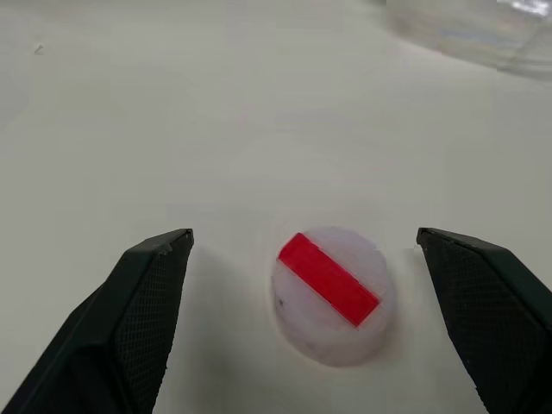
To grasp the cap, what opening width is needed? [mm]

37 millimeters

